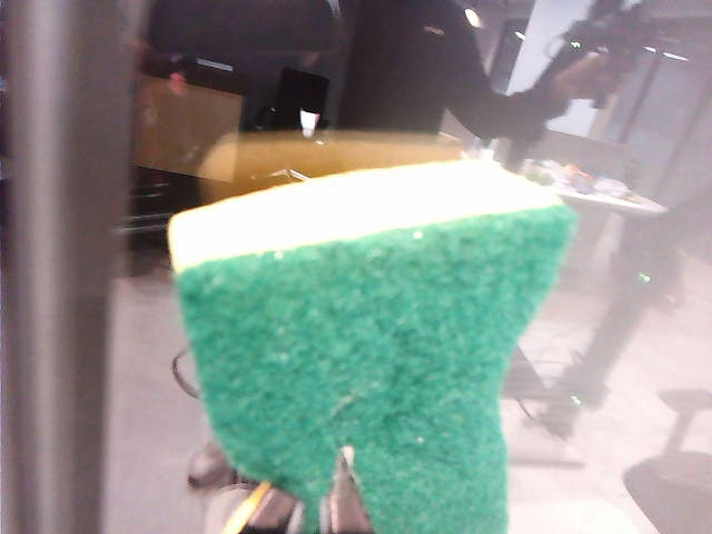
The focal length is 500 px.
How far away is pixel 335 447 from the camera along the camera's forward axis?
101 mm

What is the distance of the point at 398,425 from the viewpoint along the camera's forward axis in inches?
4.24

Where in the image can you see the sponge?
(367, 356)

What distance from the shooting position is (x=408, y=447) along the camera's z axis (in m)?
0.109

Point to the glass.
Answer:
[623,279]

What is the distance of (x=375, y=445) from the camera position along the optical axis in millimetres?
107

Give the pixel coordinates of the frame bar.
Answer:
(56, 279)

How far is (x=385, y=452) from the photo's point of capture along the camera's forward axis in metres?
0.108
